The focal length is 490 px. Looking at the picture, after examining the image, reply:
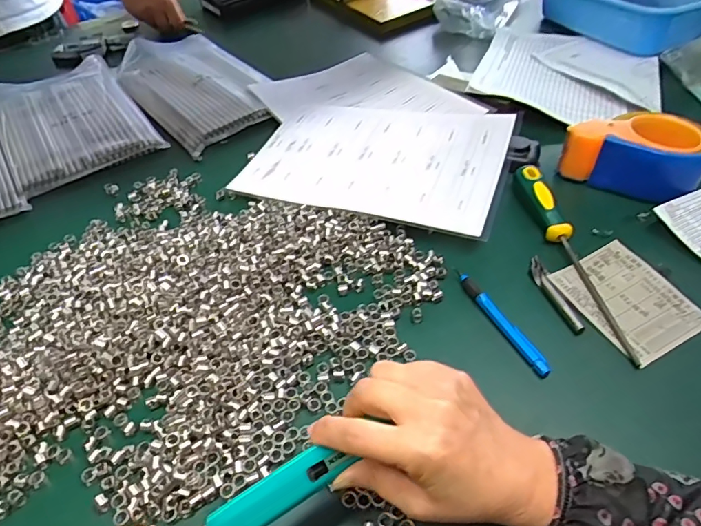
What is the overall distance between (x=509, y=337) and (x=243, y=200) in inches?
13.08

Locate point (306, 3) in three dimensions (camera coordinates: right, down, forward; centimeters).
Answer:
(-9.5, -56.4, 107.5)

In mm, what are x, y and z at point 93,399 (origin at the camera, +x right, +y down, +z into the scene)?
(-210, 111, 403)

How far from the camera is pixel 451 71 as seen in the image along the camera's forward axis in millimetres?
745

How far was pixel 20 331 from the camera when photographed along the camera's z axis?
0.46 meters

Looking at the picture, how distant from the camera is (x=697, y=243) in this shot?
19.52 inches

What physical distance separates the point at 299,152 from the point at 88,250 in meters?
0.27

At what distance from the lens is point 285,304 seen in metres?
0.46

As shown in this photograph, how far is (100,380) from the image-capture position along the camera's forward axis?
41.0cm

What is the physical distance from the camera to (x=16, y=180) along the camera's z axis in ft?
2.03

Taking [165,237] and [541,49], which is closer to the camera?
[165,237]

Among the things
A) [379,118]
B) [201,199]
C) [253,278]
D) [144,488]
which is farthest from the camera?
[379,118]

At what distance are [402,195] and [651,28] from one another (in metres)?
0.53

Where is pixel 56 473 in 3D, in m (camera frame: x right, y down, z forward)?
(-0.221, 0.158, 0.371)

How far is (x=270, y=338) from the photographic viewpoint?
43.4 centimetres

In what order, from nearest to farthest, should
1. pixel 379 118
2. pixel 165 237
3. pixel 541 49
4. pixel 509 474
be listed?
pixel 509 474 < pixel 165 237 < pixel 379 118 < pixel 541 49

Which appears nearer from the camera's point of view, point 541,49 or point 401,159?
point 401,159

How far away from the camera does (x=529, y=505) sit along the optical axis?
0.881 ft

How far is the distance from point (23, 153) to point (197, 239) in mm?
338

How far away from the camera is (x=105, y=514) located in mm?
346

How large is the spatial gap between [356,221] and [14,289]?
0.35m

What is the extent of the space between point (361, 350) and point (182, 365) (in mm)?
152

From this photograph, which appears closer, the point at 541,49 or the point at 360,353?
the point at 360,353
